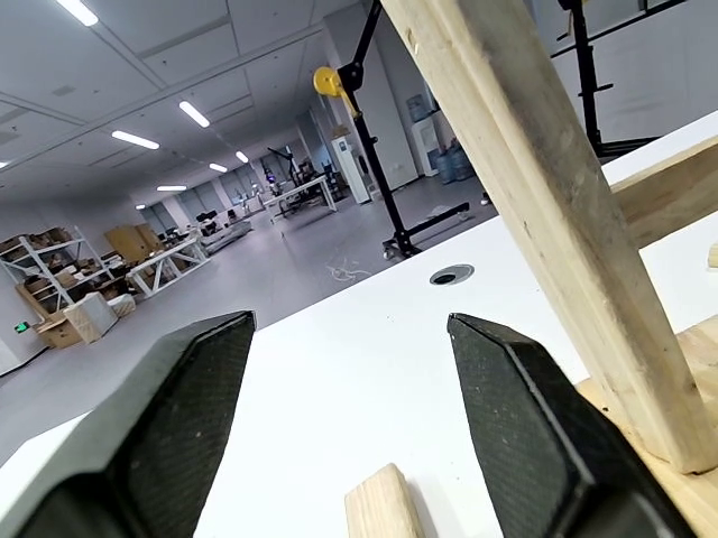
Along the camera's viewing axis, point (x=544, y=103) is 3.8 in out.
Along the optical axis, point (x=411, y=427) is offset behind point (x=619, y=386) by 4.7 in.
In the real scene, point (x=619, y=386) and point (x=334, y=373) are separated by 10.2 in, point to point.
